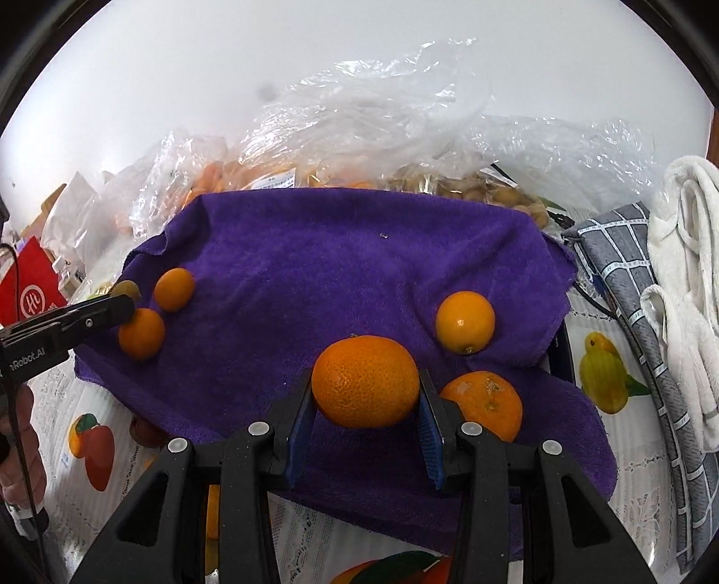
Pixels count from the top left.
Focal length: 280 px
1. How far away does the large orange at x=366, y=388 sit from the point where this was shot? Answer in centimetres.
9
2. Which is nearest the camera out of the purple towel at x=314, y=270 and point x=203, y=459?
point x=203, y=459
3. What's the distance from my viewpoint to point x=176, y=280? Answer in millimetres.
174
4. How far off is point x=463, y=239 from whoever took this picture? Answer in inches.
8
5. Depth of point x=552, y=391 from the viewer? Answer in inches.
4
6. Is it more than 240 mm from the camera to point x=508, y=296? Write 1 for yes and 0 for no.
0
